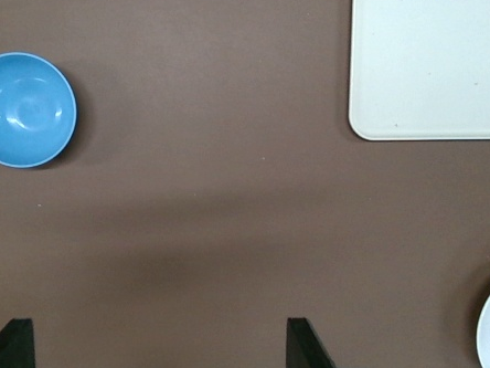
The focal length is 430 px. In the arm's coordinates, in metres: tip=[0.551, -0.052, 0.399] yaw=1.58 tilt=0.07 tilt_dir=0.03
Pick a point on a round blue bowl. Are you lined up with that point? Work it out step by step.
Round blue bowl: at (20, 109)
Going straight down, the gripper lands at: (180, 165)
Offset right in the picture ≈ -0.199 m
Offset up in the picture ≈ 0.076 m
Picture right, in the arm's axes = (cos(yaw), sin(yaw)) = (cos(1.58), sin(1.58)) = (-0.009, 1.000)
Picture up, in the arm's axes = (-sin(yaw), cos(yaw)) = (-1.000, -0.009)
Move = offset right × picture right + offset up × picture up = -0.199 × (-0.009, 1.000) + 0.076 × (-1.000, -0.009) = (-0.074, -0.200) m
Goal = tip + move = (0.551, -0.052) + (-0.074, -0.200) = (0.477, -0.252) m
Length of the move = √((-0.074)² + (-0.200)²) = 0.213 m
Lined up (within 0.02 m)? 0.213 ≥ 0.02, so no
